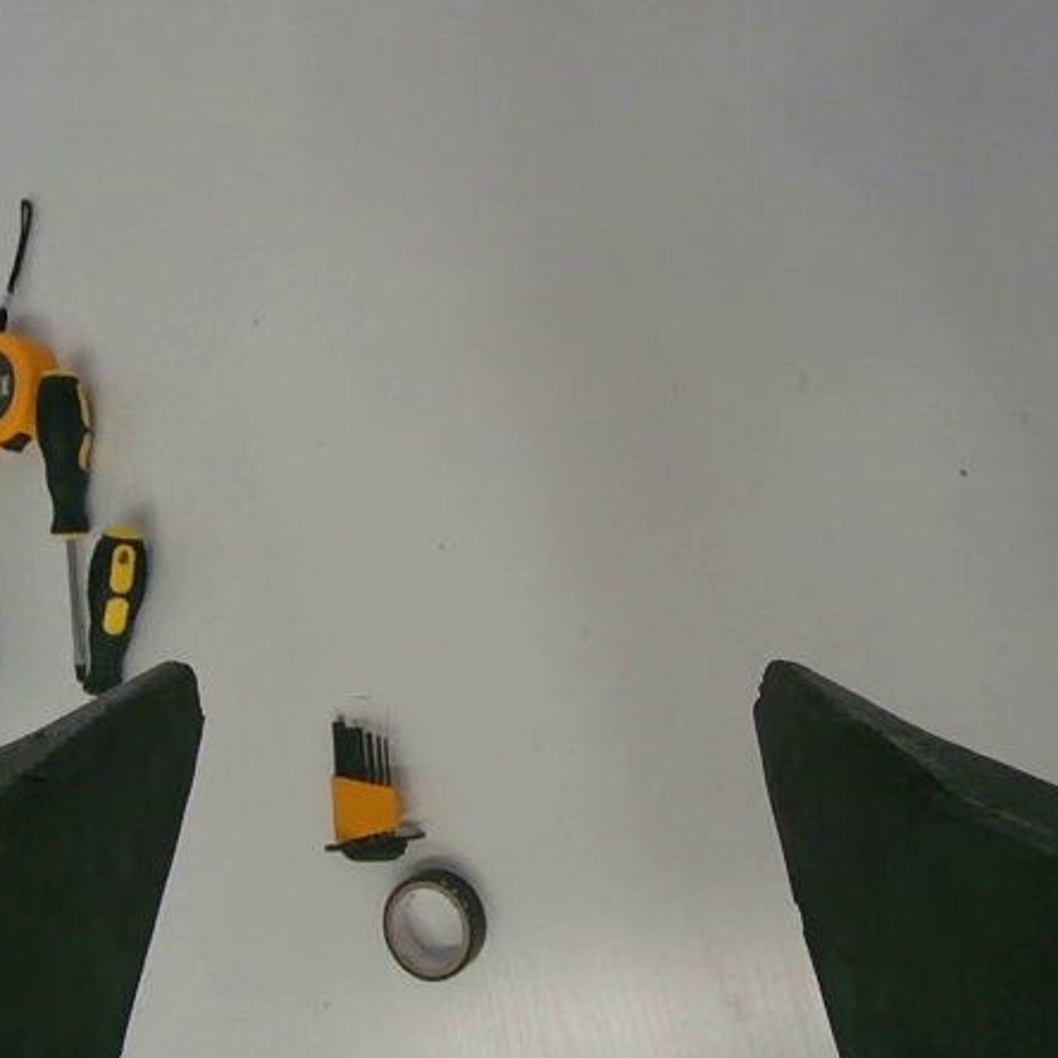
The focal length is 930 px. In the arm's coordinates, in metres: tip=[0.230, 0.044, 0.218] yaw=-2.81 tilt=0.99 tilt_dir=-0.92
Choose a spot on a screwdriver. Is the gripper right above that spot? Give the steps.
Screwdriver: pixel (63, 411)
Spot straight below the gripper: (722, 632)
Offset right in the image ≈ -0.316 m
Offset up in the image ≈ 0.104 m
Image right, in the arm's axes = (cos(yaw), sin(yaw)) = (cos(-2.81), sin(-2.81)) = (-0.946, -0.326)
Image up, in the arm's axes = (-sin(yaw), cos(yaw)) = (0.326, -0.946)
Move = offset right × image right + offset up × image up = -0.316 × (-0.946, -0.326) + 0.104 × (0.326, -0.946) = (0.333, 0.005) m
Target = tip + move = (0.230, 0.044) + (0.333, 0.005) = (0.563, 0.049) m
Distance to move = √(0.333² + 0.005²) = 0.333 m
Lined up (within 0.02 m)? 0.333 ≥ 0.02, so no
